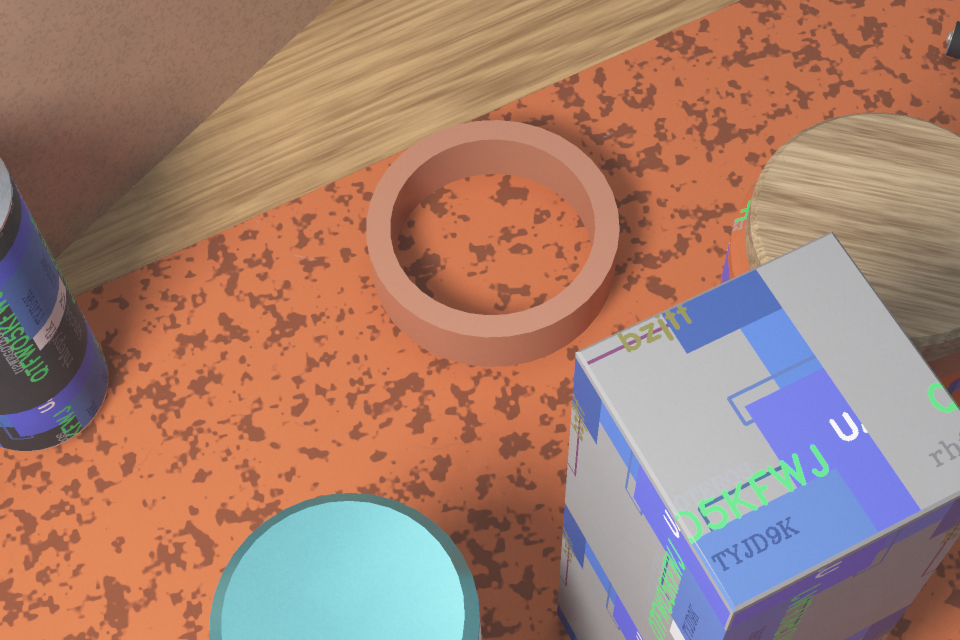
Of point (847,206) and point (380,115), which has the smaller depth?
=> point (847,206)
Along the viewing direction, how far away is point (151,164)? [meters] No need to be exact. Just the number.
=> 0.62
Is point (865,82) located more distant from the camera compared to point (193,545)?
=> yes
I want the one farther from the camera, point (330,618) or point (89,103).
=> point (89,103)
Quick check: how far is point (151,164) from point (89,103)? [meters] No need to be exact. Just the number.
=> 0.06
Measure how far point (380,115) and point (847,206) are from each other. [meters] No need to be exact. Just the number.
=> 0.23
